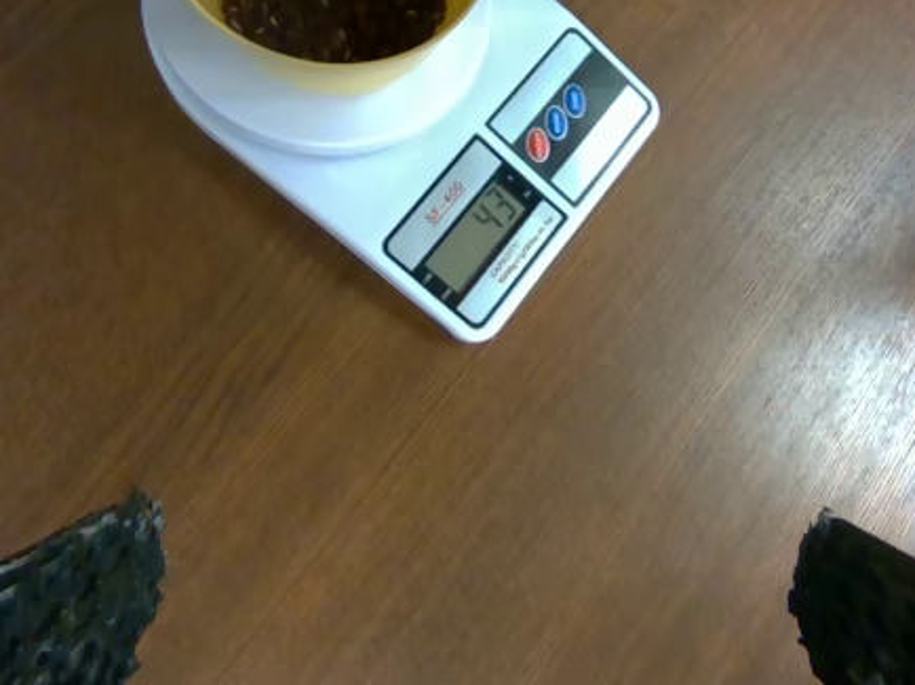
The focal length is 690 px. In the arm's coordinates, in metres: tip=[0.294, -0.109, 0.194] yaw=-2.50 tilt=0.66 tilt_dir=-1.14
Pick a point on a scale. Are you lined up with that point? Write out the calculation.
Scale: at (454, 169)
Where the gripper would land if lowered vertically: (410, 470)
Gap right in the image ≈ 0.014 m
Gap up in the image ≈ 0.129 m
Image right, in the arm's axes = (cos(yaw), sin(yaw)) = (cos(-2.50), sin(-2.50)) = (-0.801, -0.598)
Image up, in the arm's axes = (-sin(yaw), cos(yaw)) = (0.598, -0.801)
Move = gap right * image right + gap up * image up = 0.014 * (-0.801, -0.598) + 0.129 * (0.598, -0.801) = (0.066, -0.112) m
Target = tip + move = (0.294, -0.109) + (0.066, -0.112) = (0.360, -0.221) m
Distance to move = sqrt(0.066^2 + (-0.112)^2) = 0.130 m
Lined up (within 0.02 m)? 0.130 >= 0.02, so no
